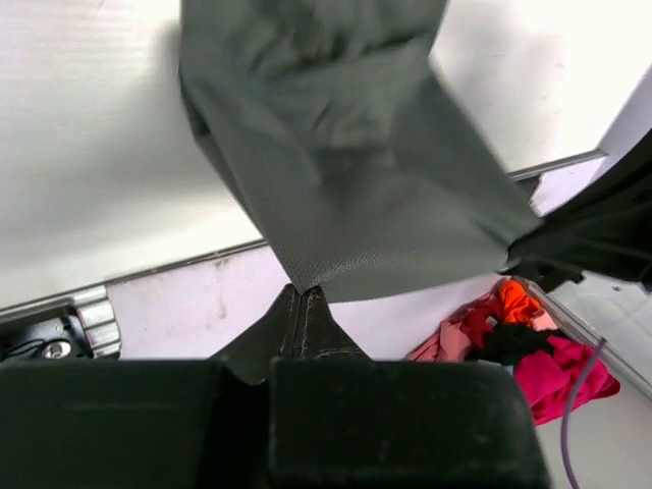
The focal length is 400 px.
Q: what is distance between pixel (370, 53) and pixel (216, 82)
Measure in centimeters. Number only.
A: 11.6
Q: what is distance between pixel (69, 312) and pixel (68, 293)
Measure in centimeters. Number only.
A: 1.9
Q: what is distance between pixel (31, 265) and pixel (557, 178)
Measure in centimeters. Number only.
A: 69.0
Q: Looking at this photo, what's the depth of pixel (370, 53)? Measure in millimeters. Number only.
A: 286
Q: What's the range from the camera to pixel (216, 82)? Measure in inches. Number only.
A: 9.5
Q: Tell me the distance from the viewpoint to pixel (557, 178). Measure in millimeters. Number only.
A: 629
